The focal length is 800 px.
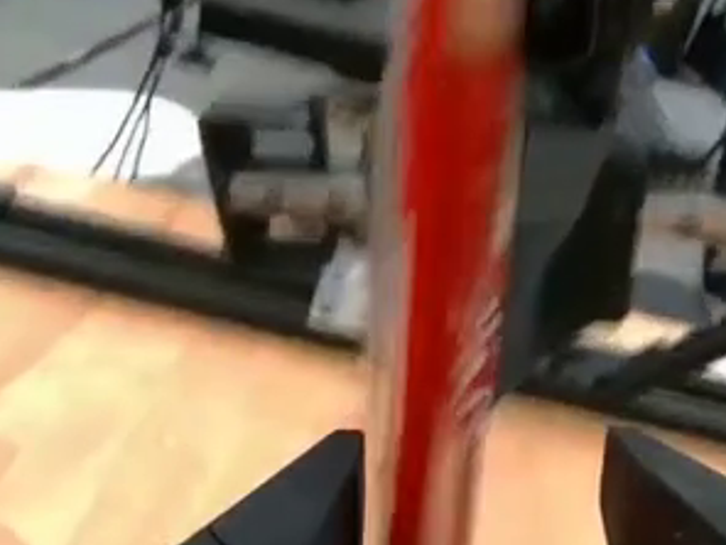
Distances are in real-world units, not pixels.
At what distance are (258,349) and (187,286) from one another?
7.0 cm

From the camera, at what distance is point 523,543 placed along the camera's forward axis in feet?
1.406

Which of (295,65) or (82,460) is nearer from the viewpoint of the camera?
(82,460)

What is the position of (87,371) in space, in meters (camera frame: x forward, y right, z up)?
(0.480, -0.163, -0.060)

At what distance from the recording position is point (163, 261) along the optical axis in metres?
0.580

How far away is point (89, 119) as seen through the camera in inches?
56.17

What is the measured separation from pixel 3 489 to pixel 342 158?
0.263 m

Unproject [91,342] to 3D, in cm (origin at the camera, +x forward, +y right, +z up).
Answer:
(50.7, -16.9, -4.5)

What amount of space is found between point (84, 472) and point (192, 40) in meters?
0.629

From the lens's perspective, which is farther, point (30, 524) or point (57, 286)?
point (57, 286)

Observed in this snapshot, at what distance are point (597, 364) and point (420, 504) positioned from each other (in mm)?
504

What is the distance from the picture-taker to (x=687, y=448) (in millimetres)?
543

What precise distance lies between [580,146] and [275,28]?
0.715 meters

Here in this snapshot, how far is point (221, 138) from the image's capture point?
0.250m

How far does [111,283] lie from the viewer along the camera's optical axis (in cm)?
55.4

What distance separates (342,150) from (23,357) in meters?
0.319

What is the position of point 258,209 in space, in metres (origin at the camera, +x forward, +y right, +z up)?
(0.258, -0.033, 0.019)

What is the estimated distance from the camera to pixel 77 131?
4.497ft

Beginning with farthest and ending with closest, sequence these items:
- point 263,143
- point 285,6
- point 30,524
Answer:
1. point 285,6
2. point 30,524
3. point 263,143

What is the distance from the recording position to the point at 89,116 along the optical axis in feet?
4.716

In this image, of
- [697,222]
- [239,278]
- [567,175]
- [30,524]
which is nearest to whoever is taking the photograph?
[567,175]

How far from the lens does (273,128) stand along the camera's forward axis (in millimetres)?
241

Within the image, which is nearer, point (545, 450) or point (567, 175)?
point (567, 175)
